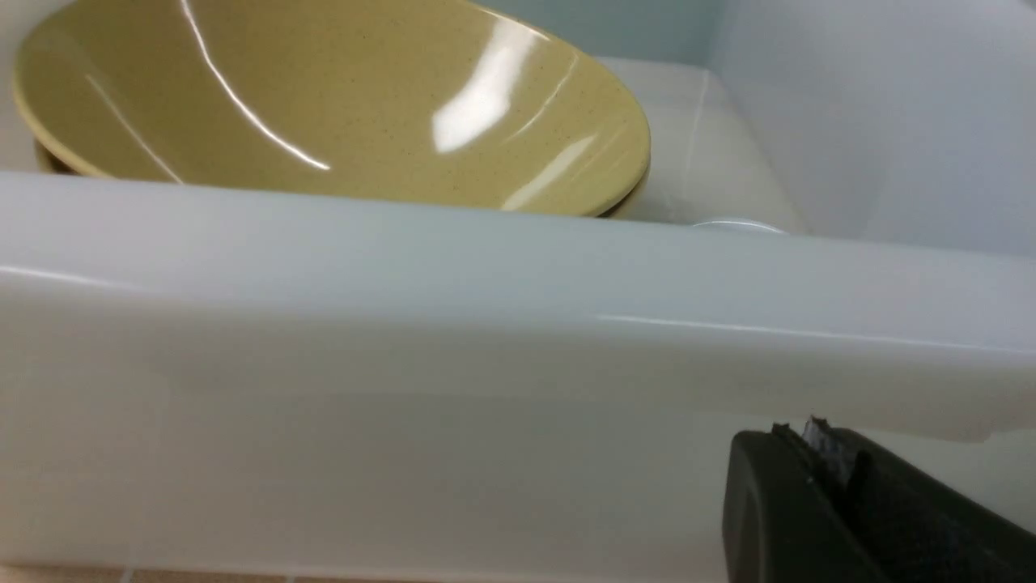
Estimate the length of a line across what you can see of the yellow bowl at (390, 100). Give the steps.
Physical span ≈ 21.9 cm
Edge pixels: (15, 66), (645, 118)
Apparent span = √((645 − 15)² + (118 − 66)²) = 632 px
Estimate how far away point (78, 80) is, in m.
0.251
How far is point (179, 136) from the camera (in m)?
0.291
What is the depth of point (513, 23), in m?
0.353
